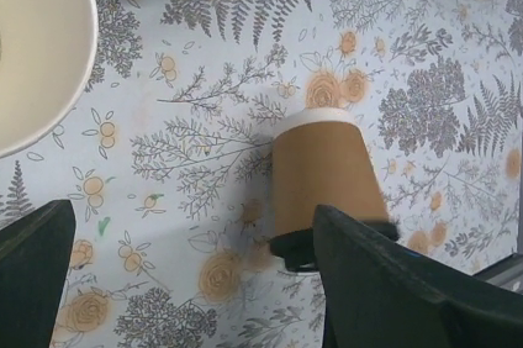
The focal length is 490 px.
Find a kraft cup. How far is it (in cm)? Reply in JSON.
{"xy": [322, 167], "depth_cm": 32.0}
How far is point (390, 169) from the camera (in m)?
0.47
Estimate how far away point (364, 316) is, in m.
0.11
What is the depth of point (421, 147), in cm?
49.8
